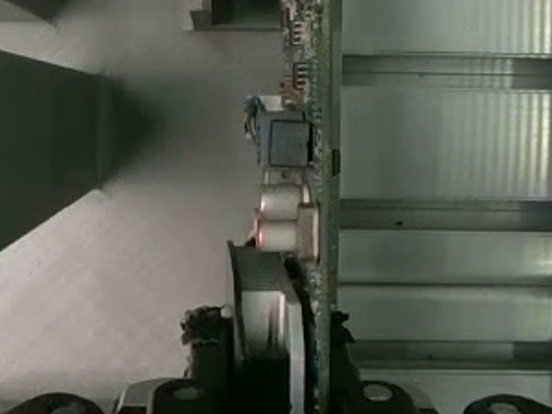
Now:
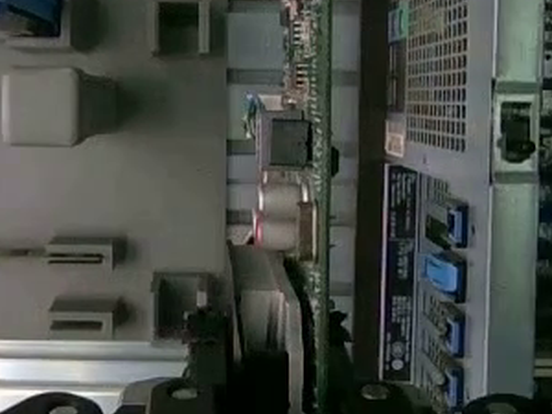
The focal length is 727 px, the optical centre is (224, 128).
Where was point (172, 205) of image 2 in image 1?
hidden
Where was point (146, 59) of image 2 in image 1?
[178, 34]
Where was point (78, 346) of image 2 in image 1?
out of view
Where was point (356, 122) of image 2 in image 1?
out of view
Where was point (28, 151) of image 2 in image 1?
out of view
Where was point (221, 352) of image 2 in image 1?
on the gripper
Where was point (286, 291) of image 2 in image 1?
on the gripper
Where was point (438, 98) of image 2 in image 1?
out of view
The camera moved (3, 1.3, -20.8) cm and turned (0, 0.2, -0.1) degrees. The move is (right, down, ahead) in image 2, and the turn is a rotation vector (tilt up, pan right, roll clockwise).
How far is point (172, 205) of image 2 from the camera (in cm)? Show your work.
Match in image 1: hidden, so can't triangulate
Depth by eye ≈ 40.8 cm
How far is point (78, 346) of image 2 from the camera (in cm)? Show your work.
Match in image 1: out of view, so can't triangulate
Depth by eye ≈ 41.6 cm
